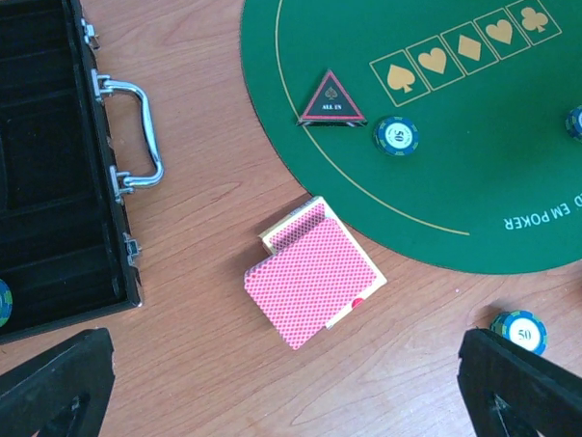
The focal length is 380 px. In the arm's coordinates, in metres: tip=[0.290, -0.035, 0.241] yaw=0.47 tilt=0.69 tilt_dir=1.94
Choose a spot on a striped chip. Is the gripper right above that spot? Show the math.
Striped chip: pixel (398, 135)
Going straight down, the gripper lands at: (262, 327)
Error right in the picture: about 0.125 m
Error up in the picture: about 0.175 m
Picture right, in the arm's axes = (cos(yaw), sin(yaw)) = (cos(0.47), sin(0.47)) = (0.892, 0.453)
Picture up, in the arm's axes = (-sin(yaw), cos(yaw)) = (-0.453, 0.892)
Move = error right * picture right + error up * picture up = 0.125 * (0.892, 0.453) + 0.175 * (-0.453, 0.892) = (0.032, 0.213) m
Target = tip + move = (0.290, -0.035) + (0.032, 0.213) = (0.322, 0.178) m
Length of the move = sqrt(0.032^2 + 0.213^2) = 0.215 m
Lined up (within 0.02 m)? 0.215 >= 0.02, so no
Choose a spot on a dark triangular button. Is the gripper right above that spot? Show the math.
Dark triangular button: pixel (331, 101)
Going straight down, the gripper lands at: (262, 327)
Error right in the picture: about 0.061 m
Error up in the picture: about 0.207 m
Picture right, in the arm's axes = (cos(yaw), sin(yaw)) = (cos(0.47), sin(0.47)) = (0.892, 0.453)
Picture up, in the arm's axes = (-sin(yaw), cos(yaw)) = (-0.453, 0.892)
Move = error right * picture right + error up * picture up = 0.061 * (0.892, 0.453) + 0.207 * (-0.453, 0.892) = (-0.039, 0.212) m
Target = tip + move = (0.290, -0.035) + (-0.039, 0.212) = (0.251, 0.177) m
Length of the move = sqrt((-0.039)^2 + 0.212^2) = 0.216 m
Lined up (within 0.02 m)? 0.216 >= 0.02, so no
